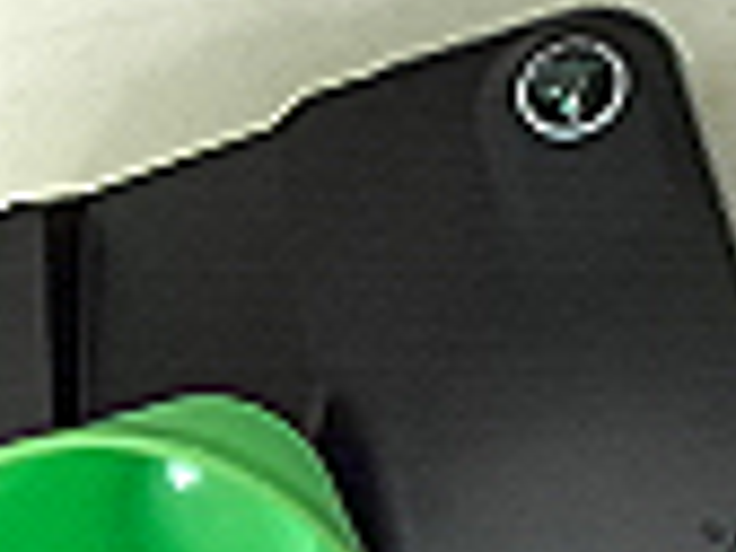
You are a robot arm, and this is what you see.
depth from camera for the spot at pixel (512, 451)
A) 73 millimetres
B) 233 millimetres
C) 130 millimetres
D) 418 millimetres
D

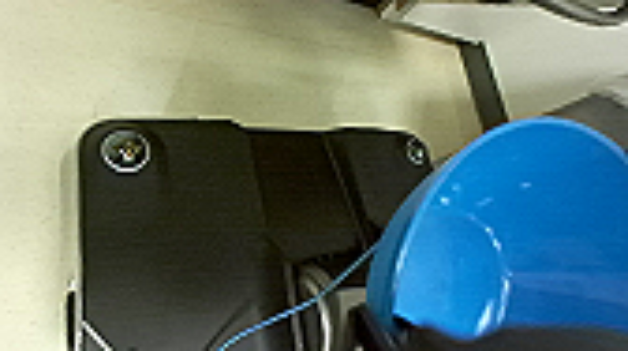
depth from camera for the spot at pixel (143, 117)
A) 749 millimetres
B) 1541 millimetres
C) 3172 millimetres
A

